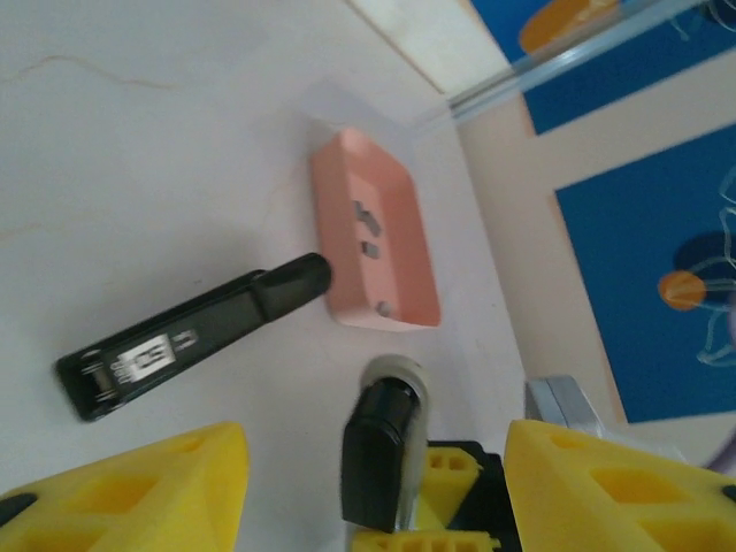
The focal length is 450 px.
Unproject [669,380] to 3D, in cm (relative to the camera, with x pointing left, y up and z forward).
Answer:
(-47.2, -16.4, 70.1)

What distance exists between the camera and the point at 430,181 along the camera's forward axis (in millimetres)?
665

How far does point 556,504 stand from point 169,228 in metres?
0.257

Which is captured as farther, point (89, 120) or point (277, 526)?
point (277, 526)

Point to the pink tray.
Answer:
(330, 230)

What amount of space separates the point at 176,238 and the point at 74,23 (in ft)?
0.442

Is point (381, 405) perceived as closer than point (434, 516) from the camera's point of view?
Yes

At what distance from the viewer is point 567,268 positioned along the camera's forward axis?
797 millimetres

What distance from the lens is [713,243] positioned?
688 mm

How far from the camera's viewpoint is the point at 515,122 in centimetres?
87.0

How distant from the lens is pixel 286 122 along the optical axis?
1.330 ft

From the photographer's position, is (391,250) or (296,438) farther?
(391,250)

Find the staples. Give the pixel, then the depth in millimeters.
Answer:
[370,246], 449 millimeters

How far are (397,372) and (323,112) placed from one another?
0.338 m

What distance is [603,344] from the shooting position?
2.480 ft

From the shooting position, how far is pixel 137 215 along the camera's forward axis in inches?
9.99

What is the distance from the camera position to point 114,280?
0.232m

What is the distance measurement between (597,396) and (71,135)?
2.618 feet

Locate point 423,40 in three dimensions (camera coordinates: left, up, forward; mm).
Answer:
(-90, 383, 734)
